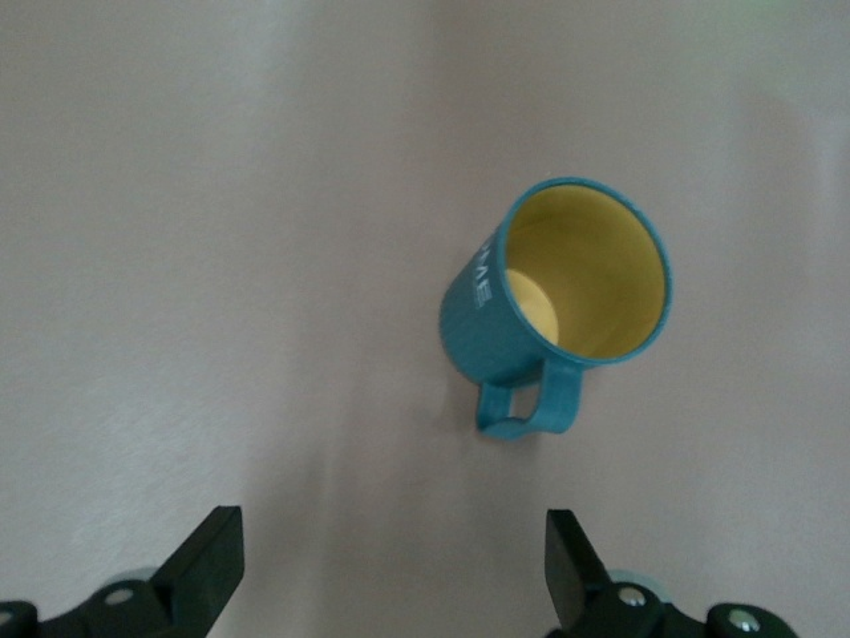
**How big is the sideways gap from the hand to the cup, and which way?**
Right by 8.2 centimetres.

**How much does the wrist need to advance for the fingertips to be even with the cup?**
11.8 centimetres.

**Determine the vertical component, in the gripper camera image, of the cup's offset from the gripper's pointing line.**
Up by 6.8 centimetres.

